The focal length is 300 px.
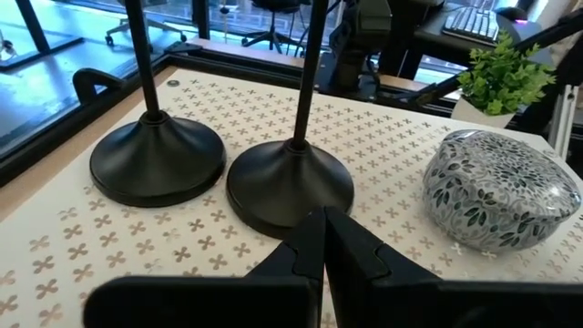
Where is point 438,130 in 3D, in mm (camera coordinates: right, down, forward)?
(119, -30, 241)

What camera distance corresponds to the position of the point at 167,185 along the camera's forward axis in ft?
0.47

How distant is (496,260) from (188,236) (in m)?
0.15

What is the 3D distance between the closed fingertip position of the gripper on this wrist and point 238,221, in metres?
0.05

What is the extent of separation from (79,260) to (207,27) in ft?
7.77

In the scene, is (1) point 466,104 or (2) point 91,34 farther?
(2) point 91,34

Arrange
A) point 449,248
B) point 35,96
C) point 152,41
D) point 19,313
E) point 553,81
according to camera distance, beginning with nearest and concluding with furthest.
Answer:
point 19,313, point 449,248, point 553,81, point 35,96, point 152,41

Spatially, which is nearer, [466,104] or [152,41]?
[466,104]

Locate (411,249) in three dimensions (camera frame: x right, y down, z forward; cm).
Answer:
(5.9, 4.1, 14.7)

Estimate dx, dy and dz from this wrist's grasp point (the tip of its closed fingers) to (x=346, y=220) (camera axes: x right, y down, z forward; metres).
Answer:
(0.006, -0.003, -0.020)

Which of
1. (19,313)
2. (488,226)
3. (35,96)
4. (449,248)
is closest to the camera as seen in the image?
(19,313)

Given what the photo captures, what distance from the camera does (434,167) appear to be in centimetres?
15.4

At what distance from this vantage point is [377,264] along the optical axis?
6.3 cm

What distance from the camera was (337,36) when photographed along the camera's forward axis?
54.0 cm

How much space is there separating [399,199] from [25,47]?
3.27 metres

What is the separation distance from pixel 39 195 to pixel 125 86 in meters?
0.42

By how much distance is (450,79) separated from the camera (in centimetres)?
53.0

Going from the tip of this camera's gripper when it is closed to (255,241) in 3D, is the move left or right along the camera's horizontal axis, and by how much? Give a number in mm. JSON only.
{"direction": "left", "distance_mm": 28}

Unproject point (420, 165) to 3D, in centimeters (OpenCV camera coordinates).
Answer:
(8.7, -0.1, 20.4)

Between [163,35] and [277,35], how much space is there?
1.12m

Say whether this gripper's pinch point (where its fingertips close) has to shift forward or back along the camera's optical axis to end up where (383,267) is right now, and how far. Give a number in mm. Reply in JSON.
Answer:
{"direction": "back", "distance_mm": 47}

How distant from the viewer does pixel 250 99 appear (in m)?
0.24

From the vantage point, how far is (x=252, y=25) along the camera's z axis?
3.02 metres

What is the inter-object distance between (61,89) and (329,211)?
2575mm

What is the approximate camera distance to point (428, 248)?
149mm

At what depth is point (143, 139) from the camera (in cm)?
14.5

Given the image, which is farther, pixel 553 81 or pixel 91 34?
pixel 91 34
